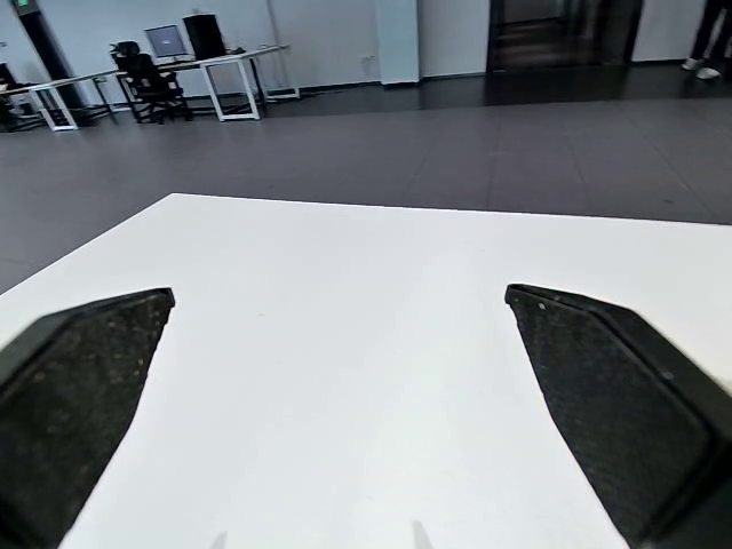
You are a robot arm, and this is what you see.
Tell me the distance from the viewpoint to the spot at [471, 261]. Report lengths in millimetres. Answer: Roughly 349 mm.
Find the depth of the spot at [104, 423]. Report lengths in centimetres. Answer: Roughly 7.2 cm.
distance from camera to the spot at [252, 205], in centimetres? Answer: Roughly 53.6 cm.
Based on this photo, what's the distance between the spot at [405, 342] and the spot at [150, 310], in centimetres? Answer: Roughly 21.0 cm.
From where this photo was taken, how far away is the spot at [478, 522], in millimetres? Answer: Roughly 172 mm.
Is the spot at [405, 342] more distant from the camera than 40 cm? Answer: No.
